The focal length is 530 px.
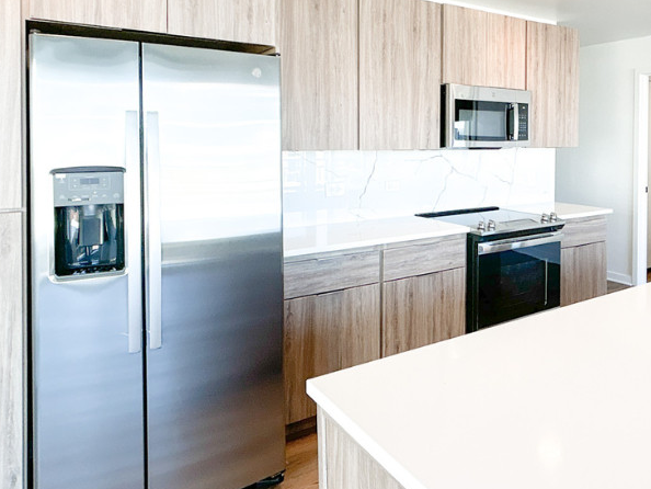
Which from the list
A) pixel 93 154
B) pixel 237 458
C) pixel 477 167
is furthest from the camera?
pixel 477 167

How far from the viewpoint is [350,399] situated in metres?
1.13

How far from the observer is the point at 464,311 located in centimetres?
308

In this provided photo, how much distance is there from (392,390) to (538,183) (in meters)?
3.33

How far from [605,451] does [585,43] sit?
16.4 ft

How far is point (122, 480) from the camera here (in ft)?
6.99

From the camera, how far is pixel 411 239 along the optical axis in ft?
9.28

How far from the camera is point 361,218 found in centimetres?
333

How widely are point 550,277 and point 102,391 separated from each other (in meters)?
2.53

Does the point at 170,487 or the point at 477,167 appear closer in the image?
the point at 170,487

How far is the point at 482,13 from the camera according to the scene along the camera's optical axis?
316cm

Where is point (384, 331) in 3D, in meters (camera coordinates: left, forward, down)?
(-0.34, 2.86, 0.43)

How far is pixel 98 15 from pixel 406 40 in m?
1.69

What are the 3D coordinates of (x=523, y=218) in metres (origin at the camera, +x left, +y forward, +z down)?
(-1.34, 3.40, -0.17)

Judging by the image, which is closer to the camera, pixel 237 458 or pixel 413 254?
pixel 237 458

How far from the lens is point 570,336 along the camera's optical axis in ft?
4.36

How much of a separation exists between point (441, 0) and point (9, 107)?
2.74 metres

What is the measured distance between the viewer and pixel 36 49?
1.78 meters

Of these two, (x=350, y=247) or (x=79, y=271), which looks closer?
(x=79, y=271)

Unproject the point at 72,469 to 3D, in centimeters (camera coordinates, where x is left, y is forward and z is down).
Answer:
(78, 206, 71)

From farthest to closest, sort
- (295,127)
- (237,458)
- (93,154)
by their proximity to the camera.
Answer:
(295,127)
(237,458)
(93,154)

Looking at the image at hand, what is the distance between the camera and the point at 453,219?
3400 millimetres

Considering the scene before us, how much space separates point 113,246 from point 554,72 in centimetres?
312
